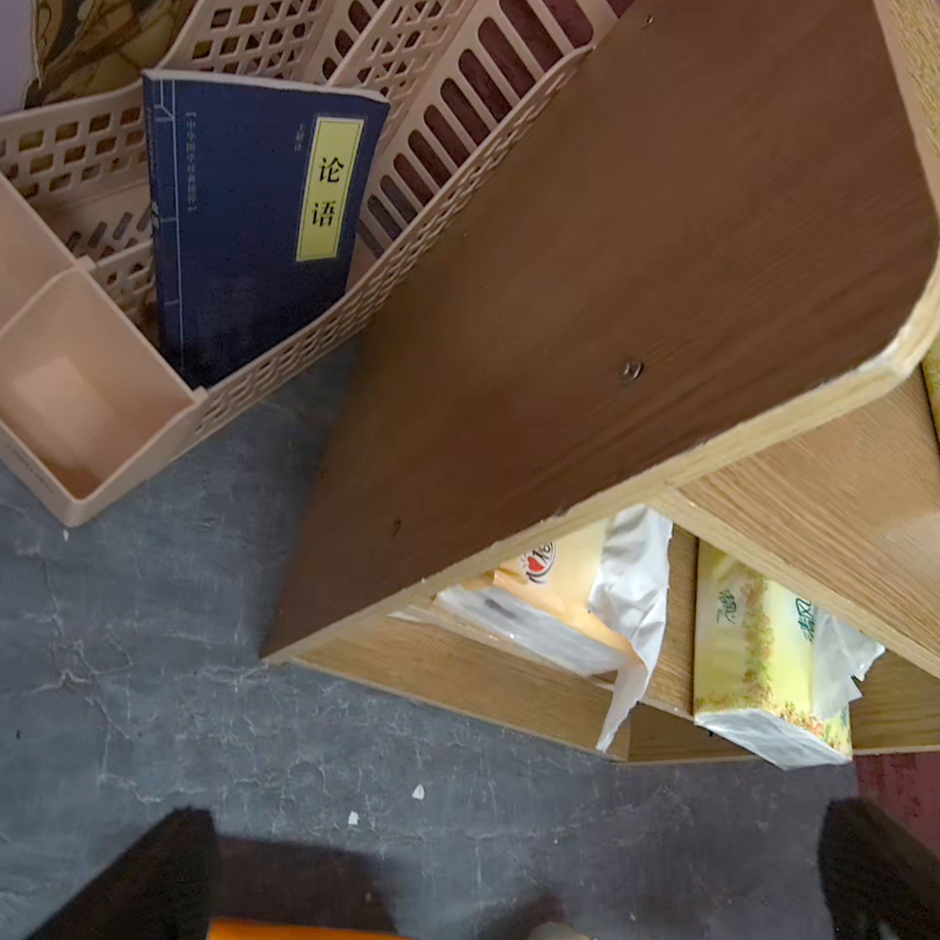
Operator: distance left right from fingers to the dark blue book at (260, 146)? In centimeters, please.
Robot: Left: 14.3 cm.
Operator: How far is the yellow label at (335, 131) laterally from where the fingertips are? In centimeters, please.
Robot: Left: 10.8 cm.
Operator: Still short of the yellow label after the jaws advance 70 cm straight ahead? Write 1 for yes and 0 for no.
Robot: 0
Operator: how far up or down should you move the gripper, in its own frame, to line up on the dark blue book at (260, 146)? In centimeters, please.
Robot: Up: 8.1 cm.
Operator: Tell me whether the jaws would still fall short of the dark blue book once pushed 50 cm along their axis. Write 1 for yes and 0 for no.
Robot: 0
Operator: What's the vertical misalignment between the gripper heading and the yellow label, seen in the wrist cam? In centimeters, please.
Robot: Up: 8.8 cm.
